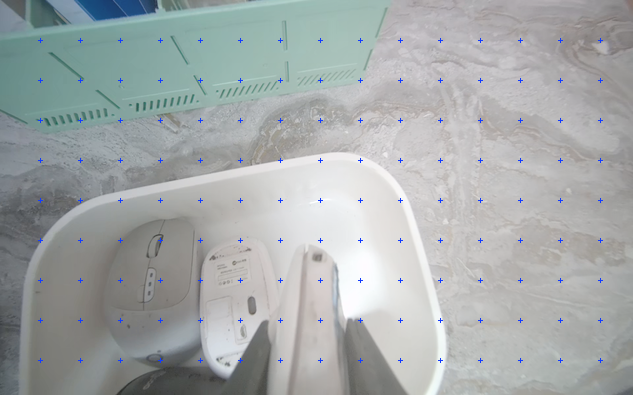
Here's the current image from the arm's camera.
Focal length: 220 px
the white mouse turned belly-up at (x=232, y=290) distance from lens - 16.8 centimeters
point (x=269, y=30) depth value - 15.9 centimeters
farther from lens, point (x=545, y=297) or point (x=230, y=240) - Point (x=545, y=297)
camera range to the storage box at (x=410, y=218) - 14.7 centimeters
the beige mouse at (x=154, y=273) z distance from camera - 16.1 centimeters
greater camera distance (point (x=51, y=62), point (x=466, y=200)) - Point (x=466, y=200)
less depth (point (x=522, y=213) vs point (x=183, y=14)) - Point (x=183, y=14)
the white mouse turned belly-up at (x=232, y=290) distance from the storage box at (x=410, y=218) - 13.7 centimeters
